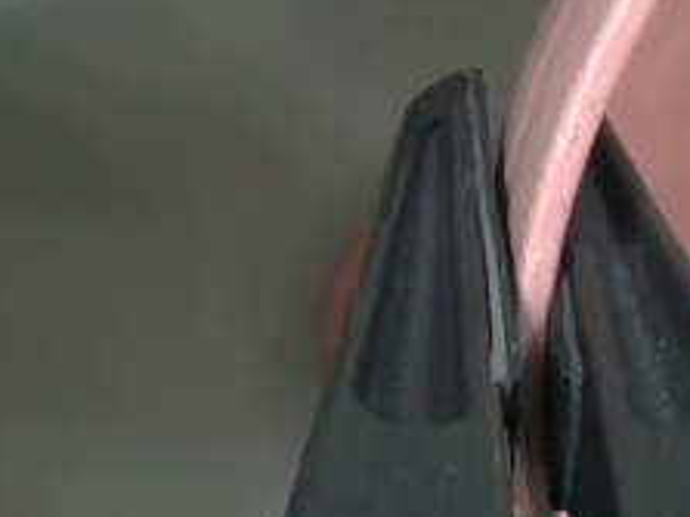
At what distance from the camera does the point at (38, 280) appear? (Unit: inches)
15.3
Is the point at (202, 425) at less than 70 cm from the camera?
Yep.
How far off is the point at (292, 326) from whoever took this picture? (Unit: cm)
36.7
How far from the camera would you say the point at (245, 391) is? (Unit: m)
0.353
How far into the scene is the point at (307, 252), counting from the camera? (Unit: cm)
38.1
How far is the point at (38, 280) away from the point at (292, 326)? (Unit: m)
0.099
